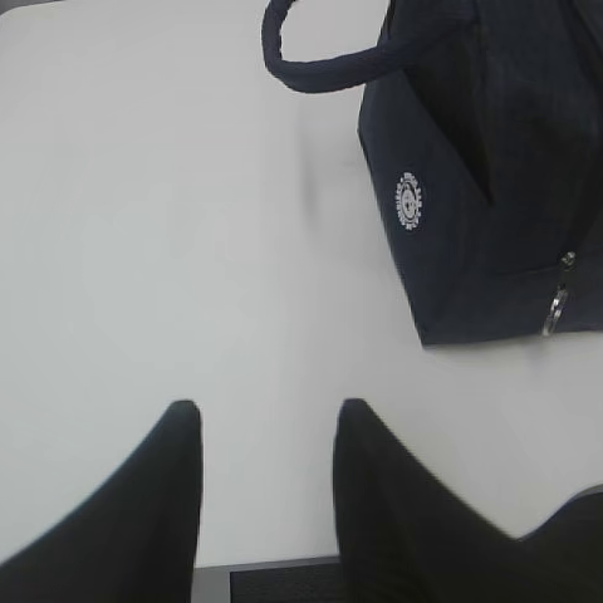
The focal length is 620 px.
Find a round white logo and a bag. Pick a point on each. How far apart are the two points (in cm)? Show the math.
Round white logo: at (407, 195), depth ~ 38.2 cm
Bag: at (508, 122), depth ~ 27.1 cm
Offset in the image plane ~ 2.3 cm
Depth offset = 38.2 - 27.1 = 11.1 cm
Total distance = sqrt(offset in the image plane**2 + depth offset**2) = sqrt(2.3**2 + 11.1**2) = 11.3 cm
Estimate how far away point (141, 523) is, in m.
0.078
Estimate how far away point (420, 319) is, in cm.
38.9
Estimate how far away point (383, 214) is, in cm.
44.4
